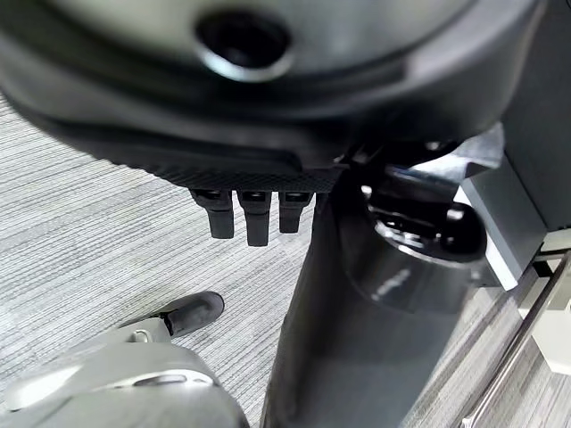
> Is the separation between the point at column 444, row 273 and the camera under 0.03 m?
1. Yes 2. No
2
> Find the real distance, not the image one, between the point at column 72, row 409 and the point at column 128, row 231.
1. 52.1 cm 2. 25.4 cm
1
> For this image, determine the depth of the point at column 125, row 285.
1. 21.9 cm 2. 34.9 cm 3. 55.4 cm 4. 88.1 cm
3
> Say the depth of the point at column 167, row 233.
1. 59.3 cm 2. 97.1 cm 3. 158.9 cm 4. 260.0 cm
1
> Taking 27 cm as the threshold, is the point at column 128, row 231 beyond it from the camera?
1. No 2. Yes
2
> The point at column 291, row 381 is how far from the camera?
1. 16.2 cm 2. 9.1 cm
2
